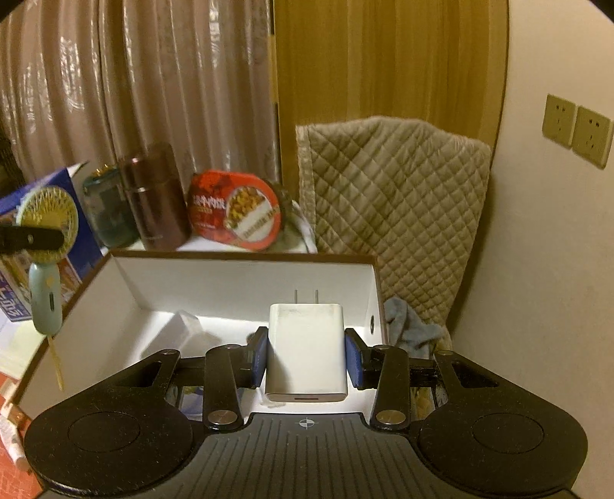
Find which of the red oval tin at <234, 209> and the white plug-in charger at <307, 351> lies farther from the camera.
Answer: the red oval tin
distance from point <223, 160> to point <149, 212>? No need to be exact.
Answer: around 94 cm
Determine the distance from the brown canister at <154, 200> to the white plug-in charger at <307, 351>. No need to be exact.
Answer: around 45 cm
Which is at less depth: the brown canister at <154, 200> or point <502, 326>?
Answer: the brown canister at <154, 200>
Would you say the quilted cushion at <395, 215> lies more than 71 cm from where the camera is? (Y/N)
Answer: N
Checking: how far is the box at <246, 280> from the quilted cushion at <395, 215>? No need to be exact.
Answer: around 37 cm
Taking 100 cm as the threshold, is the teal jar at <104, 215> beyond it from the camera? (Y/N)
Answer: N
Estimate the true distance between the teal jar at <104, 215> and the red oval tin at <234, 209>. No need to be exact.
Answer: around 29 cm
